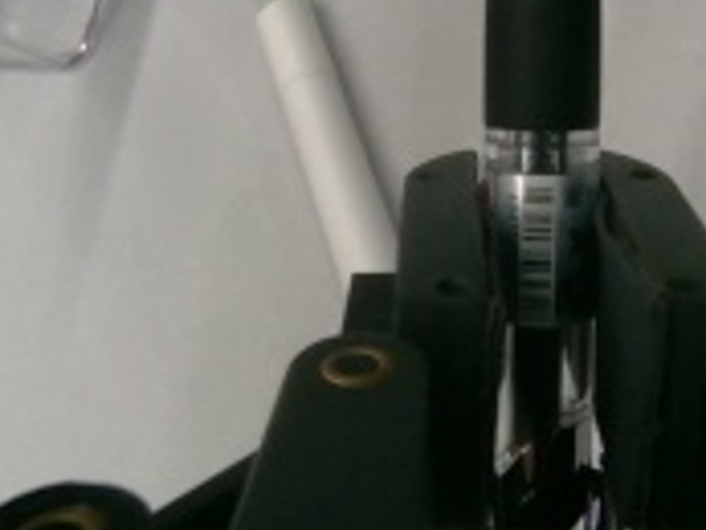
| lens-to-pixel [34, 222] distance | 9.2 inches |
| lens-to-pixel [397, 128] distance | 7.0 inches |
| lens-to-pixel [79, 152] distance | 9.0 inches |
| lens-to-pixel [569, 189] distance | 3.3 inches |
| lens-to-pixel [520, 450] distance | 3.4 inches |
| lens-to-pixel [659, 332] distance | 2.7 inches |
